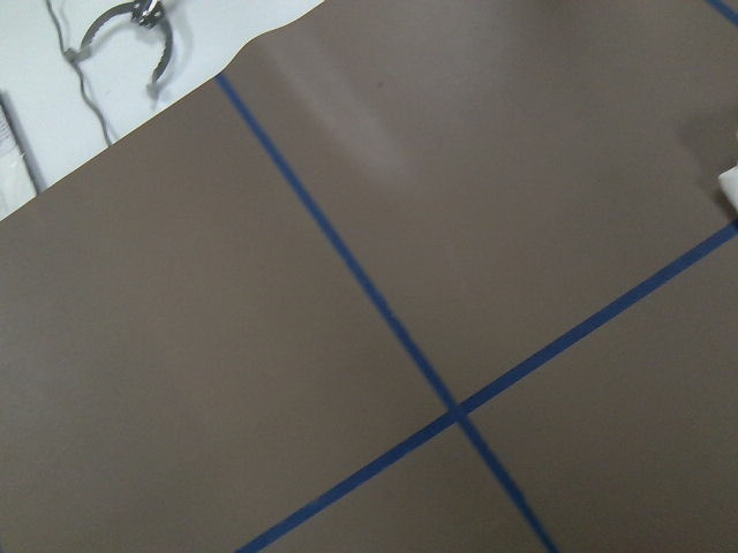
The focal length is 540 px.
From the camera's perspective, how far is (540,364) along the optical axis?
0.415 metres

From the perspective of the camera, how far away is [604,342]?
40.8 cm

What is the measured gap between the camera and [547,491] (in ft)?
1.280

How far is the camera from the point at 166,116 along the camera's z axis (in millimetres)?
536

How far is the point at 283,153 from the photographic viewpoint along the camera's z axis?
0.502 metres

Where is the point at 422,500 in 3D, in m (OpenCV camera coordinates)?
(0.040, 0.167, 0.404)

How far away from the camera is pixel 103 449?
0.459 m

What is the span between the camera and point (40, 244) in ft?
1.719

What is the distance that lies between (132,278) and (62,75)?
0.389m

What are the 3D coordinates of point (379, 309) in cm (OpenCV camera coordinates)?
(0.9, 2.5, 44.7)

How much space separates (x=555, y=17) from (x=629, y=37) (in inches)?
2.62

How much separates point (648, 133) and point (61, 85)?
700 mm

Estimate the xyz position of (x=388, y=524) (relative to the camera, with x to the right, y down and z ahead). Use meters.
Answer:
(0.014, 0.185, 0.404)

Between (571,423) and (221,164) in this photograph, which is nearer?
(571,423)

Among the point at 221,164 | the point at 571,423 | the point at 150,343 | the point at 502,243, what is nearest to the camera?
the point at 571,423

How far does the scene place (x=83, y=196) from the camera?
0.529 m

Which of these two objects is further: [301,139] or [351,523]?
[301,139]

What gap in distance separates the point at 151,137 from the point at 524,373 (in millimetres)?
415

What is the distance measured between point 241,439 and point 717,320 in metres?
0.380

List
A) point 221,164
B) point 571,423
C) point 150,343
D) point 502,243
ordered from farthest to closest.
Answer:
1. point 221,164
2. point 150,343
3. point 502,243
4. point 571,423

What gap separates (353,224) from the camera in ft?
1.546

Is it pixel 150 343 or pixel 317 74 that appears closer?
pixel 150 343

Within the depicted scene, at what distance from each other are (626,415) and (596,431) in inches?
0.98
